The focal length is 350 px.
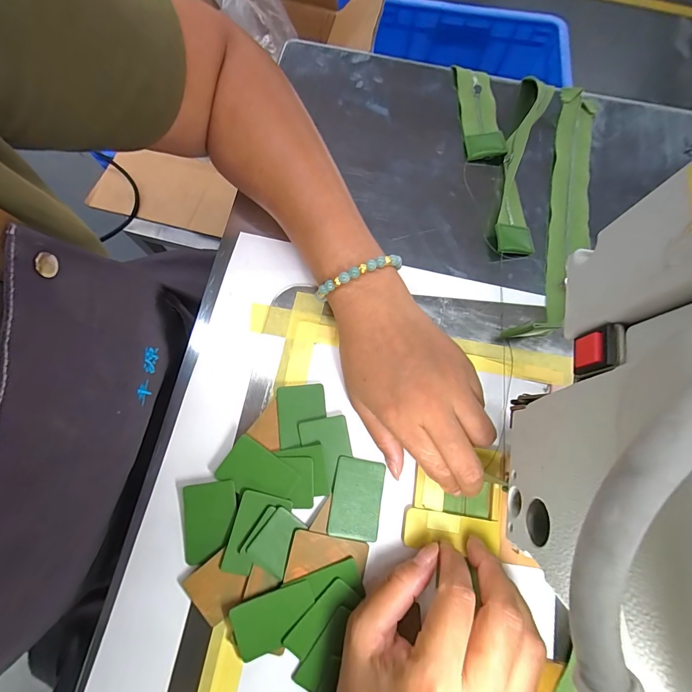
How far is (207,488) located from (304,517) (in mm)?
70

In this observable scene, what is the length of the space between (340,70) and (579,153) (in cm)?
24.6

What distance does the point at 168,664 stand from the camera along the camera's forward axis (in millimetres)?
225

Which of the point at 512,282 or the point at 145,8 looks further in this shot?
the point at 512,282

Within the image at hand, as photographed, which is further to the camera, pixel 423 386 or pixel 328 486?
pixel 328 486

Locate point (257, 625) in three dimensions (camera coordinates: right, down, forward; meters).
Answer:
(-0.056, 0.177, 0.221)

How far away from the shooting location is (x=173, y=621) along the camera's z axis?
0.753ft

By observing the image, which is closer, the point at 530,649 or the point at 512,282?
the point at 530,649

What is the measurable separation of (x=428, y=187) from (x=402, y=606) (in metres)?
0.318

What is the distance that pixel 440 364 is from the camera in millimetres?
217

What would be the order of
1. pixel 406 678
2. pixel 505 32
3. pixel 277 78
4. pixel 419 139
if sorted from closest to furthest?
pixel 406 678
pixel 277 78
pixel 419 139
pixel 505 32

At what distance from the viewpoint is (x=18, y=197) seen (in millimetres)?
169

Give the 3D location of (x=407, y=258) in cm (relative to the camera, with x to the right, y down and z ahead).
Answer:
(5.3, -7.5, 29.8)

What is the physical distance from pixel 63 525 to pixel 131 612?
0.099 metres

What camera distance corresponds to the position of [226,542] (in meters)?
0.235

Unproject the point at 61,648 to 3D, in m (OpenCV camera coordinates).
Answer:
(-0.247, 0.263, 0.304)

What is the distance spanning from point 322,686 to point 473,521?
0.139 meters

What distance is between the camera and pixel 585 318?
0.461 feet

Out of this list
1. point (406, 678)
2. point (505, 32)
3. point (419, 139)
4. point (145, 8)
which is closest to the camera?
point (406, 678)

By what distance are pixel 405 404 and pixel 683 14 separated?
8.852ft

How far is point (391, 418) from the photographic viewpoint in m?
0.217

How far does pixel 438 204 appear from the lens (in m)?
0.314

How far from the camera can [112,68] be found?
0.628 feet
